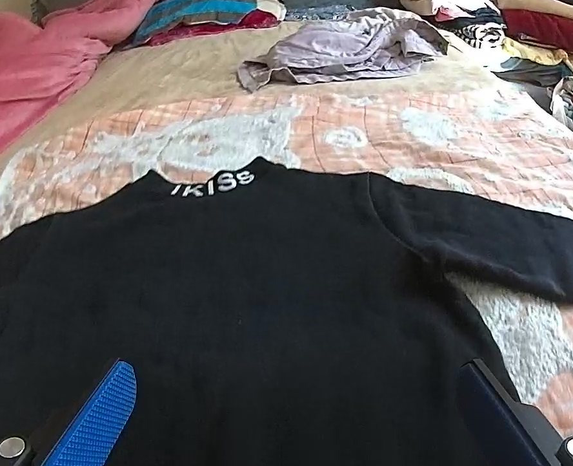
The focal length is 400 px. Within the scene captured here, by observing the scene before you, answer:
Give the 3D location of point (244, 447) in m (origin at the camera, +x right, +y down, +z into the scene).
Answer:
(-0.024, 0.119, 0.197)

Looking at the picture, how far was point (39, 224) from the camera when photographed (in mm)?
385

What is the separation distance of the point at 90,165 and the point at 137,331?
1.241 feet

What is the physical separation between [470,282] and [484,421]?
218 millimetres

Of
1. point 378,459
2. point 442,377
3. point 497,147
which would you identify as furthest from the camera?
point 497,147

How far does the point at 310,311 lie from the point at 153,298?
4.88 inches

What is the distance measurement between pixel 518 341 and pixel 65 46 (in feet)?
4.808

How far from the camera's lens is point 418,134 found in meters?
0.530

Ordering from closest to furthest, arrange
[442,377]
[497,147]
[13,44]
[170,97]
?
[442,377] < [497,147] < [170,97] < [13,44]

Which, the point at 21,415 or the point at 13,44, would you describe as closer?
the point at 21,415

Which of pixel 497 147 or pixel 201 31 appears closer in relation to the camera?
pixel 497 147

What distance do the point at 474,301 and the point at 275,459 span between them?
180mm

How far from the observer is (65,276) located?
322mm

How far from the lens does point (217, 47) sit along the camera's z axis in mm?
1251

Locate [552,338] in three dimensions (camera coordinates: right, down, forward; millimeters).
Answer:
(192, 74, 230)

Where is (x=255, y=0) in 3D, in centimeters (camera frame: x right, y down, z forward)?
(-14.6, -105.6, 156.8)

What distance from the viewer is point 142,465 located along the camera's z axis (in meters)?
0.188

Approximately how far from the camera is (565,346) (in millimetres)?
224

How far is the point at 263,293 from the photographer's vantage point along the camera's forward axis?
0.294 metres

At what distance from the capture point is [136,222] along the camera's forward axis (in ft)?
1.246

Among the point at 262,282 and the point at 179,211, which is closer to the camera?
the point at 262,282

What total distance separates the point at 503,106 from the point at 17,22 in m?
1.720

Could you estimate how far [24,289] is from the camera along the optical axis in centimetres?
31.0
